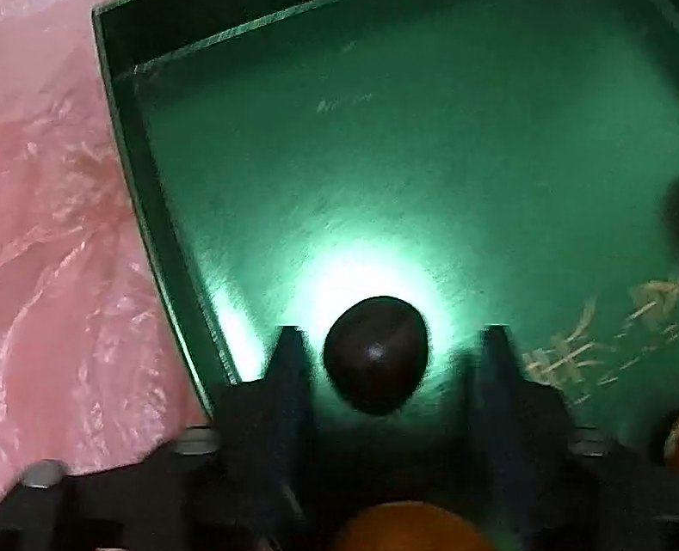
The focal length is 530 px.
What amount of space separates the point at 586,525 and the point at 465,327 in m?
0.077

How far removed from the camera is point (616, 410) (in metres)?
0.134

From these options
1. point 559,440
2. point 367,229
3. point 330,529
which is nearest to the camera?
point 559,440

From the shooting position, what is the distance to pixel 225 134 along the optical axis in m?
0.157

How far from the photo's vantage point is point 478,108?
15.8 cm

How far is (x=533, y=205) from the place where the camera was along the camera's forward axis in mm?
150

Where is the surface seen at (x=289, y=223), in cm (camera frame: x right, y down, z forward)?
(-1.4, -1.5, 15.0)

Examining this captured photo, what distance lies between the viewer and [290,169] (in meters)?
0.154

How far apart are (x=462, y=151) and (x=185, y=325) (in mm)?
95

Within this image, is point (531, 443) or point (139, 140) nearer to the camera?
point (531, 443)

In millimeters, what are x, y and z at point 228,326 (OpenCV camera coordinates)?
(-30, 14, 142)

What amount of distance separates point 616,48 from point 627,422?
134 millimetres

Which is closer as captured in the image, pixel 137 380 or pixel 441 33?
pixel 137 380

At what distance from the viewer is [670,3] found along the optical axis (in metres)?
0.168

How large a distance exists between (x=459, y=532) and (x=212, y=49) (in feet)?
0.526

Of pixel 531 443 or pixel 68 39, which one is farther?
pixel 68 39

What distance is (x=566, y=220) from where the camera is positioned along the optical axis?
0.488ft

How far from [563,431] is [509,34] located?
5.51 inches

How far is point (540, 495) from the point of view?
7.6 centimetres

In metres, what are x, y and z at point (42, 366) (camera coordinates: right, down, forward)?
(-0.085, 0.028, 0.133)

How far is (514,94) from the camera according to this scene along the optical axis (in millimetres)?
160

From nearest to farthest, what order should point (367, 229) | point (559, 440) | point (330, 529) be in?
point (559, 440)
point (330, 529)
point (367, 229)
